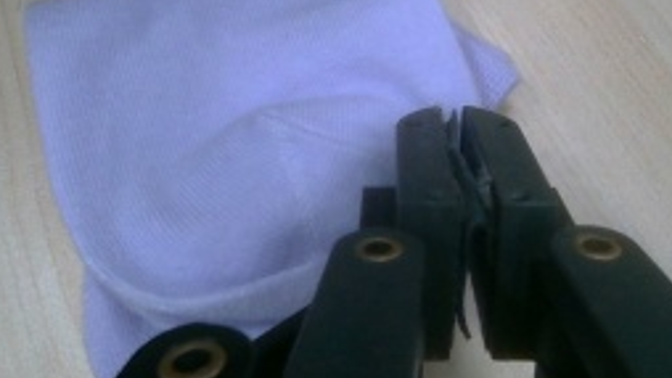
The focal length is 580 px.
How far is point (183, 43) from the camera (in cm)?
11.7
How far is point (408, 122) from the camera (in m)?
0.094
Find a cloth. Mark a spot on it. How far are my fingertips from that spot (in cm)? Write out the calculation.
Where the fingertips would meet: at (444, 149), depth ≈ 11.2 cm
Cloth: at (234, 67), depth ≈ 11.5 cm
Forward = object depth - fingertip depth = 11.5 - 11.2 = 0.3 cm
Right of the fingertips ≈ -4.2 cm
Down from the fingertips ≈ -1.6 cm
Distance = √(forward² + right² + down²) = √(0.3² + (-4.2)² + (-1.6)²) = 4.5 cm
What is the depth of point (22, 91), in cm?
13.8
